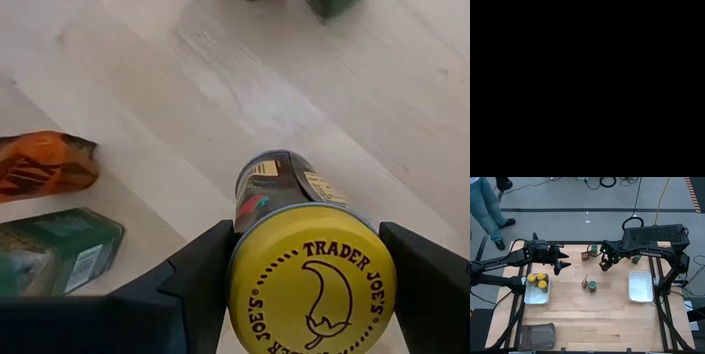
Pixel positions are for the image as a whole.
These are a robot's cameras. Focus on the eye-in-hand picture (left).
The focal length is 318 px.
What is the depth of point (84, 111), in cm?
24.6
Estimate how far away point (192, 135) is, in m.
0.242
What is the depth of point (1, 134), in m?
0.250
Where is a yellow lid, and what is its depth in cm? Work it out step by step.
Location: (311, 286)
Opposite edges: (231, 279), (395, 279)
Apparent size = 395 - 231 = 164 px
Actual size ≈ 4.3 cm
Distance from the camera = focal length · actual size / apparent size = 318 · 4.3 / 164 = 8.3 cm
